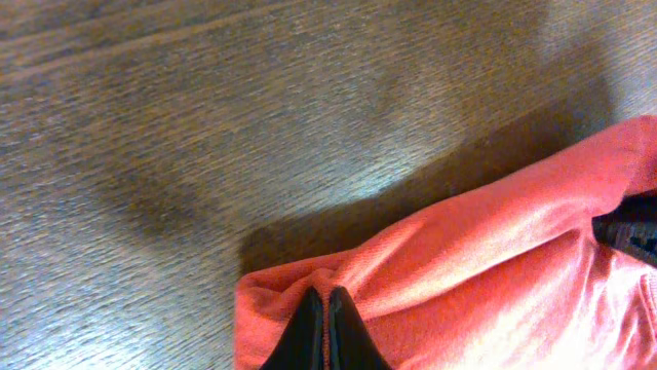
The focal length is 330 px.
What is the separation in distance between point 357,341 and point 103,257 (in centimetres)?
6.6

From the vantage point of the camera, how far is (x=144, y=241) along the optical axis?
8.6cm

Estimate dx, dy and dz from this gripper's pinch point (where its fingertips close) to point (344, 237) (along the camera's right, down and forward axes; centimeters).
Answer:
(0.6, -1.6, 1.6)

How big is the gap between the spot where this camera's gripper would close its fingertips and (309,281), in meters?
0.008

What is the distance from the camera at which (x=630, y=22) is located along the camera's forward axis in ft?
0.47

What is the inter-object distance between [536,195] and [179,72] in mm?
127

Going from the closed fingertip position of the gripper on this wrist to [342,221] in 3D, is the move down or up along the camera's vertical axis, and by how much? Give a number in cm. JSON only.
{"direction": "up", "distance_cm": 2.2}

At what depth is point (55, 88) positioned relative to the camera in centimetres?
7.0

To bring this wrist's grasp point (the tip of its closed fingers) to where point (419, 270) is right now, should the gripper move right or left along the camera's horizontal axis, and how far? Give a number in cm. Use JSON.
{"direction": "right", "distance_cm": 3.0}

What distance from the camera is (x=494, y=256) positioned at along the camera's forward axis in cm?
12.2

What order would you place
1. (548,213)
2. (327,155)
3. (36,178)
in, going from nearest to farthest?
(36,178) < (327,155) < (548,213)

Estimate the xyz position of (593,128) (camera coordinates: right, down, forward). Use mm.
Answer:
(124, -26, 154)

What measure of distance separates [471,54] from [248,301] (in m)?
0.11

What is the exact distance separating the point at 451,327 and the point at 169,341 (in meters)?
0.09

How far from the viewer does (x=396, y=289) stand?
107 mm

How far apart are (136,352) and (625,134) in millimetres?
197

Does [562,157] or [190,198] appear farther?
[562,157]

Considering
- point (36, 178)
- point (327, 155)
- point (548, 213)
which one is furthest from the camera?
point (548, 213)

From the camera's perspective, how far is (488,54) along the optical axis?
0.12m

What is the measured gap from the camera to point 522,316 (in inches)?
5.21

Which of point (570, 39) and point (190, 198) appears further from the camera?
point (570, 39)

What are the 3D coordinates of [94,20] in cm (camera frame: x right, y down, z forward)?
(-5.0, -3.5, 7.0)

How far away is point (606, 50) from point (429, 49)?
96 mm

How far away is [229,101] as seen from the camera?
8.5 centimetres

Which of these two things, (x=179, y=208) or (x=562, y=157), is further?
(x=562, y=157)

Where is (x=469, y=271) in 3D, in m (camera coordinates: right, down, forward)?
(0.050, 0.031, 0.119)

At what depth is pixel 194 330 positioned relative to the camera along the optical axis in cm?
9.8
